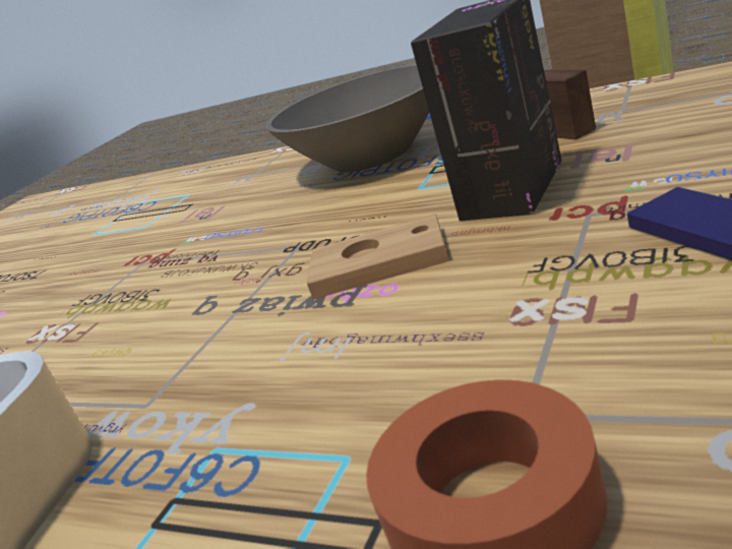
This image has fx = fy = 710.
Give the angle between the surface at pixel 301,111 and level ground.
61°.

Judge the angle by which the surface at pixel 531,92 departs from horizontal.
90°.

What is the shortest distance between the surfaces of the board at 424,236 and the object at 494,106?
0.010 m.

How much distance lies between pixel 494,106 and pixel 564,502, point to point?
0.208 m.

